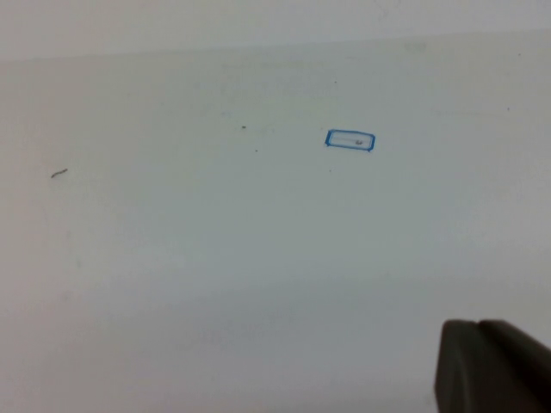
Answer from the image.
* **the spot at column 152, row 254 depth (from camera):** 33.7 centimetres
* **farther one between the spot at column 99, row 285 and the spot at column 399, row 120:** The spot at column 399, row 120
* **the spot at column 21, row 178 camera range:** 39.6 centimetres
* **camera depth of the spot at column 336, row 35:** 56.1 centimetres
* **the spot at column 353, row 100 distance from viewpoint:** 46.7 centimetres
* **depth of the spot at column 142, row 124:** 44.9 centimetres
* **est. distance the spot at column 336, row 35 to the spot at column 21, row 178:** 34.8 centimetres
